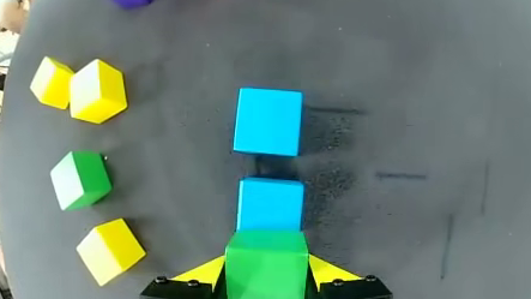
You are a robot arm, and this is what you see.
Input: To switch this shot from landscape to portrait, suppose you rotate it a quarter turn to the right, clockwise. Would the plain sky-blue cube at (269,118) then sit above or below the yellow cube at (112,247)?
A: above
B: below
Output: B
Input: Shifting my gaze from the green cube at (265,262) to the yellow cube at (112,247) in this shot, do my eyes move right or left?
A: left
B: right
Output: A
